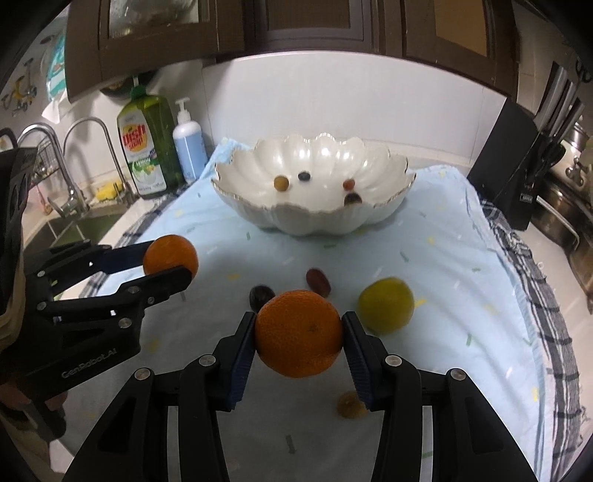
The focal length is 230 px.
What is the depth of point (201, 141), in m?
0.390
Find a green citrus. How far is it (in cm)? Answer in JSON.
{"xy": [386, 304], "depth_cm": 16.3}
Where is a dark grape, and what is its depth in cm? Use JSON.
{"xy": [259, 295], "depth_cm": 19.5}
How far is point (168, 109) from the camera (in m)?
0.333
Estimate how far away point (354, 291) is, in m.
0.217
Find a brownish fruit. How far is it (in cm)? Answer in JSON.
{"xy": [350, 404], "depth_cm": 12.6}
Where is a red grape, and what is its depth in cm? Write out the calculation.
Location: (318, 281)
Endpoints: (308, 269), (328, 296)
Size in pixels = sqrt((328 - 308)^2 + (296 - 269)^2) = 34 px
Physical size ≈ 3.3 cm
Depth = focal length * physical size / size in pixels = 230 * 3.3 / 34 = 22.3 cm
